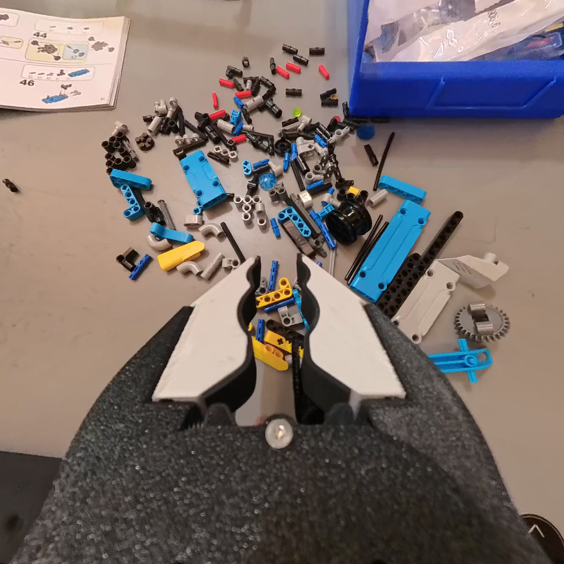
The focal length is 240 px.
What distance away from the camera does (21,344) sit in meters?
0.185

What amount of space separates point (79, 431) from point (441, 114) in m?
0.304

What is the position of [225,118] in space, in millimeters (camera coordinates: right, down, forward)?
(-54, -156, 227)

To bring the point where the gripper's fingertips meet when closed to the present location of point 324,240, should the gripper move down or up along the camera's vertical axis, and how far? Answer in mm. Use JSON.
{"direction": "up", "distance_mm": 19}

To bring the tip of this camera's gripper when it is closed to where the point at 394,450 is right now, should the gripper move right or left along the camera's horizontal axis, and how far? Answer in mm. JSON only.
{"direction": "right", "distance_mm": 24}

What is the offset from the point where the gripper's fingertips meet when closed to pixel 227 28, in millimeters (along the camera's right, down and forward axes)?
(-59, -263, 107)

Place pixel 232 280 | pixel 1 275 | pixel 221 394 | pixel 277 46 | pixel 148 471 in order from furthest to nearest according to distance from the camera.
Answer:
1. pixel 277 46
2. pixel 1 275
3. pixel 232 280
4. pixel 221 394
5. pixel 148 471

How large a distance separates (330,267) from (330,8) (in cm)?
30.0

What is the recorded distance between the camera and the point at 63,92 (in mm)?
242

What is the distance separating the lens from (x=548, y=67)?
0.548 ft

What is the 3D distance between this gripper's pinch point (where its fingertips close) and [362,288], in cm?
7.0

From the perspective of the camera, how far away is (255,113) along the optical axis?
23.1cm

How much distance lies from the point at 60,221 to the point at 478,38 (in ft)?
1.187

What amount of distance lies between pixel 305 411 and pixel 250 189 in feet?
0.592

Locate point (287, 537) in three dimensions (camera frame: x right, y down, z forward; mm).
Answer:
(1, 42, 38)

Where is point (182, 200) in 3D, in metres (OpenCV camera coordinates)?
(-0.089, -0.073, 0.211)

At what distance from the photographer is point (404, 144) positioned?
0.710ft

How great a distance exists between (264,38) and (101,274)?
0.960 feet

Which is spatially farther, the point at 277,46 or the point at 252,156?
the point at 277,46

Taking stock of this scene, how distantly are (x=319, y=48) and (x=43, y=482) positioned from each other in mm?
420

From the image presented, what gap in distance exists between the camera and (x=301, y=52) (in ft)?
0.812

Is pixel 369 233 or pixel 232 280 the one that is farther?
pixel 369 233

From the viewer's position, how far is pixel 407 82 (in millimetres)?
176

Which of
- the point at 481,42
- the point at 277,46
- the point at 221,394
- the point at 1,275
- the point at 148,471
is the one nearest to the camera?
the point at 148,471

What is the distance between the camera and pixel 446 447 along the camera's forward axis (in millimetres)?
53

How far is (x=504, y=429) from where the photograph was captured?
0.160m

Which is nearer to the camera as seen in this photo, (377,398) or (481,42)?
(377,398)
